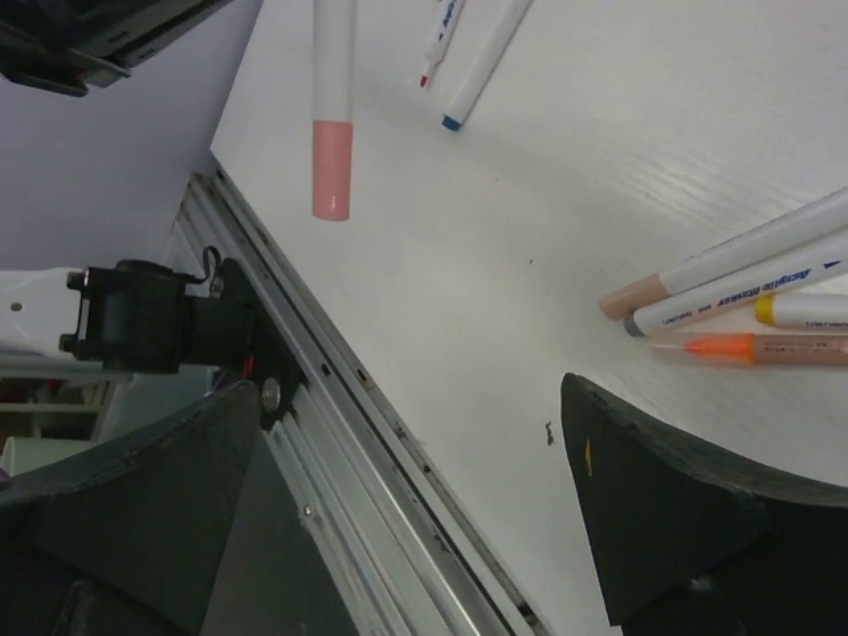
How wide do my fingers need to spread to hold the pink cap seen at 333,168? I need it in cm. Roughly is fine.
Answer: 1 cm
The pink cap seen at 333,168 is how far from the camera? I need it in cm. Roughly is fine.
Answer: 16 cm
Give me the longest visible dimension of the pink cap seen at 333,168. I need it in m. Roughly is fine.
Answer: 0.03 m
